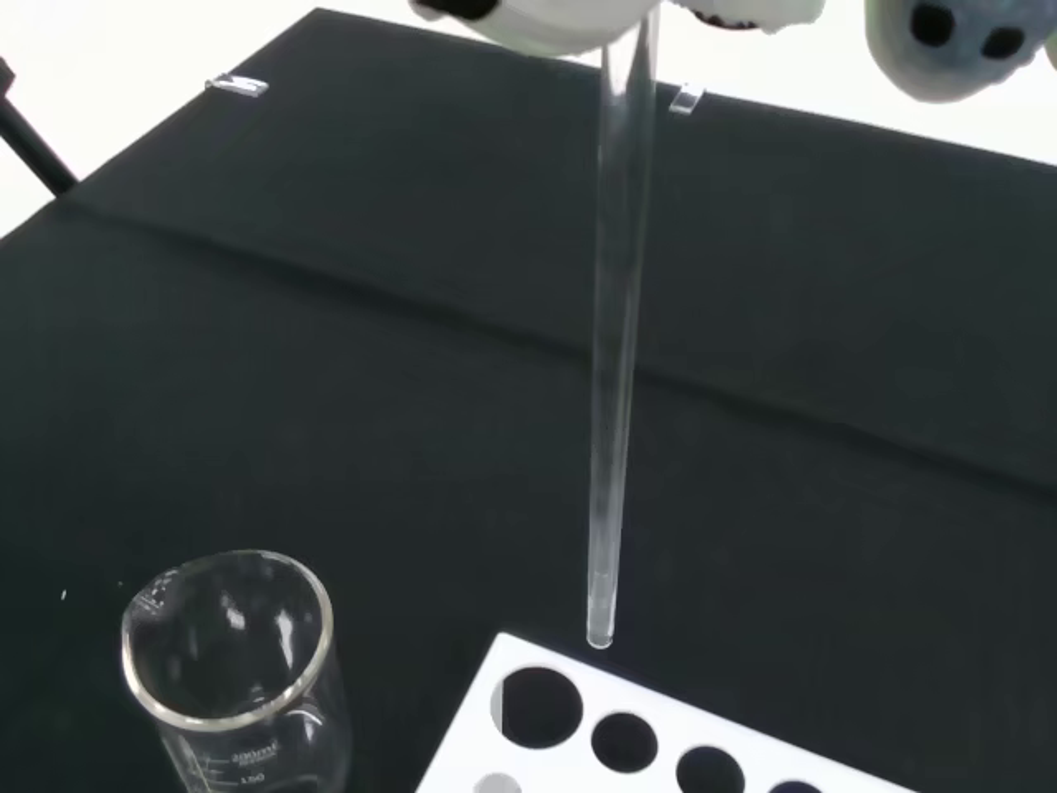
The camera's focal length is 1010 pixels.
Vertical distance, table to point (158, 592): 9.1 centimetres
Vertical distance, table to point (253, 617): 6.6 centimetres
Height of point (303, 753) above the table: 5.5 centimetres
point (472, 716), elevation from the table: 8.7 centimetres
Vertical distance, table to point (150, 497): 0.0 centimetres
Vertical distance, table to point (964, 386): 0.0 centimetres
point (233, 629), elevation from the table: 6.1 centimetres
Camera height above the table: 39.6 centimetres
